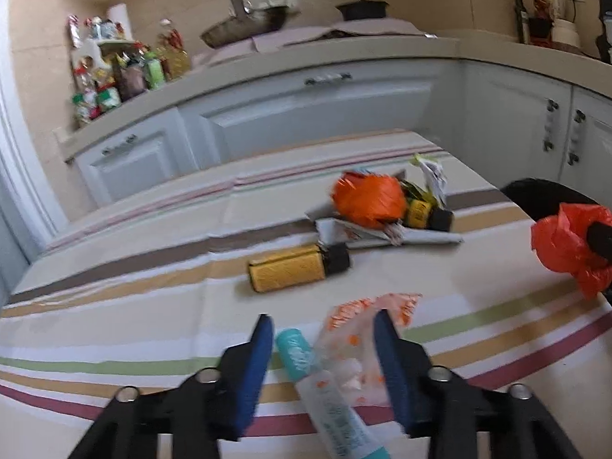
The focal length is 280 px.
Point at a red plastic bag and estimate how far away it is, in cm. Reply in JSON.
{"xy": [368, 199], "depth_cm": 19.4}
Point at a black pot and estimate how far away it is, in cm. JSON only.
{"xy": [361, 9], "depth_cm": 70.8}
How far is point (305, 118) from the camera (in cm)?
69.6
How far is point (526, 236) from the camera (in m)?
0.20
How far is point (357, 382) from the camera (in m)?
0.14
